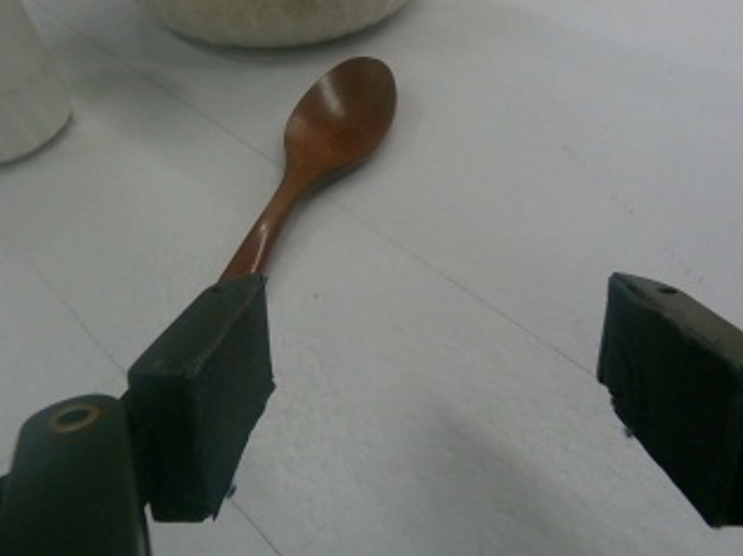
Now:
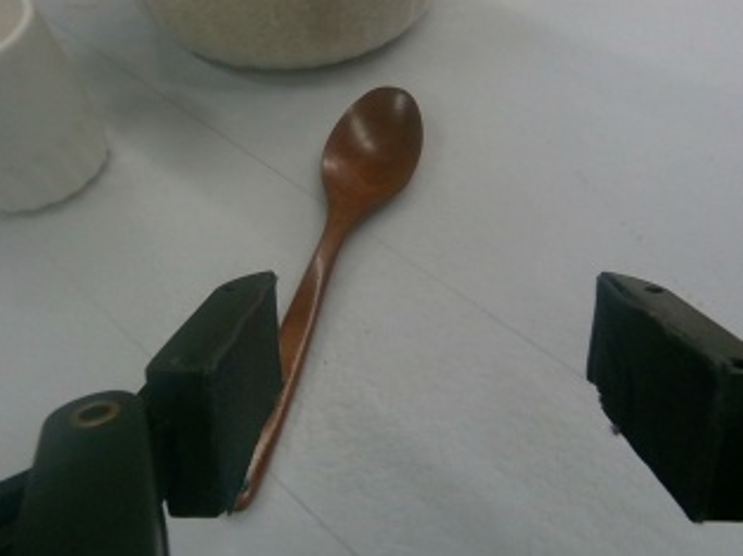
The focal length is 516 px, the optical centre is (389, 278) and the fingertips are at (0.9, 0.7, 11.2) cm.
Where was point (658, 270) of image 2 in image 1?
[654, 244]
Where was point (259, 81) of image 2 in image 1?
[237, 60]
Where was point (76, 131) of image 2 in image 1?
[31, 84]
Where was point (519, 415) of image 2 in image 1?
[482, 391]
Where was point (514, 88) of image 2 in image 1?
[500, 69]
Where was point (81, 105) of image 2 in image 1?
[38, 61]
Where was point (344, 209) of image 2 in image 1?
[302, 169]
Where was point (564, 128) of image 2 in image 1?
[552, 106]
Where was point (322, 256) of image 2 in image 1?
[270, 215]
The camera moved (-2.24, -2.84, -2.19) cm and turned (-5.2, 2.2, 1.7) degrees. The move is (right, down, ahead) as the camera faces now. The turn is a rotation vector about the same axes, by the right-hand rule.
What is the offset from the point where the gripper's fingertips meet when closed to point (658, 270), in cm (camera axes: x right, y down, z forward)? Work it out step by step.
Match in image 1: (654, 244)
Lens distortion: small
Without the rotation = (654, 244) rotated by (5.2, -2.2, -1.7) degrees = (630, 190)
Disparity in y = 190 − 270 = -80 px
Pixels from centre = 190 − 278 = -88 px
Depth = (focal length × move down − pixels from centre × move ahead) / disparity = (516 × (-2.84) − (-88) × (-2.19)) / (-80) = (-1465.44 − 192.72) / (-80) = -1658.16 / (-80) = 20.7 cm
Right of the camera = (x − centre x) × depth / focal length = (658 − 389) × 20.7 / 516 = 10.8 cm
Down from the camera = (y − centre y) × depth / focal length = (270 − 278) × 20.7 / 516 = -0.3 cm
Offset = (right, down, depth) − fingertips = (10.8, -0.3, 20.7) − (0.9, 0.7, 11.2) = (9.9, -1.0, 9.5) cm
Between the fingers? no
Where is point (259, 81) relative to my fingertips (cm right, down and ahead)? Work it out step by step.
Match in image 1: (237, 60)
Lens distortion: small
Without the rotation = (237, 60) rotated by (5.2, -2.2, -1.7) degrees = (200, 4)
Disparity in y = 4 − 81 = -77 px
Pixels from centre = 4 − 278 = -274 px
Depth = (focal length × move down − pixels from centre × move ahead) / disparity = (516 × (-2.84) − (-274) × (-2.19)) / (-77) = (-1465.44 − 600.06) / (-77) = -2065.5 / (-77) = 26.8 cm
Right of the camera = (x − centre x) × depth / focal length = (259 − 389) × 26.8 / 516 = -6.8 cm
Down from the camera = (y − centre y) × depth / focal length = (81 − 278) × 26.8 / 516 = -10.2 cm
Offset = (right, down, depth) − fingertips = (-6.8, -10.2, 26.8) − (0.9, 0.7, 11.2) = (-7.7, -10.9, 15.6) cm
Between the fingers? no
